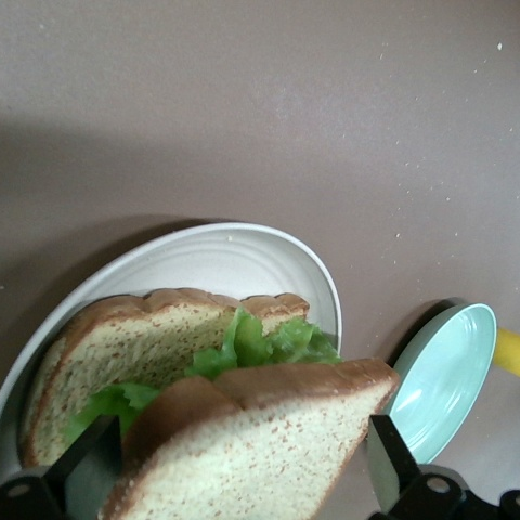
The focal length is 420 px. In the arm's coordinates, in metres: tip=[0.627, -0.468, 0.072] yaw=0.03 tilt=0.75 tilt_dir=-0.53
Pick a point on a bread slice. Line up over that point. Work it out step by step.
Bread slice: at (255, 444)
Going straight down, the gripper lands at: (245, 423)
Offset right in the image ≈ 0.002 m
Offset up in the image ≈ -0.011 m
Image right, in the arm's axes = (cos(yaw), sin(yaw)) = (cos(0.03), sin(0.03)) = (1.000, 0.030)
Image up, in the arm's axes = (-sin(yaw), cos(yaw)) = (-0.030, 1.000)
Move = offset right × image right + offset up × image up = 0.002 × (1.000, 0.030) + (-0.011) × (-0.030, 1.000) = (0.002, -0.011) m
Goal = tip + move = (0.627, -0.468) + (0.002, -0.011) = (0.629, -0.479) m
Length of the move = √(0.002² + (-0.011)²) = 0.011 m
Lined up to begin with (within 0.02 m)? 0.011 < 0.02, so yes
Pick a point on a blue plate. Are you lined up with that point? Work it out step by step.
Blue plate: at (443, 365)
Going straight down, the gripper lands at: (245, 423)
Offset right in the image ≈ 0.317 m
Offset up in the image ≈ -0.191 m (measured parallel to the ground, though from here the point appears above the landing spot)
Image right, in the arm's axes = (cos(yaw), sin(yaw)) = (cos(0.03), sin(0.03)) = (1.000, 0.030)
Image up, in the arm's axes = (-sin(yaw), cos(yaw)) = (-0.030, 1.000)
Move = offset right × image right + offset up × image up = 0.317 × (1.000, 0.030) + (-0.191) × (-0.030, 1.000) = (0.323, -0.181) m
Goal = tip + move = (0.627, -0.468) + (0.323, -0.181) = (0.950, -0.649) m
Length of the move = √(0.323² + (-0.181)²) = 0.370 m
Lined up (within 0.02 m)? 0.370 ≥ 0.02, so no
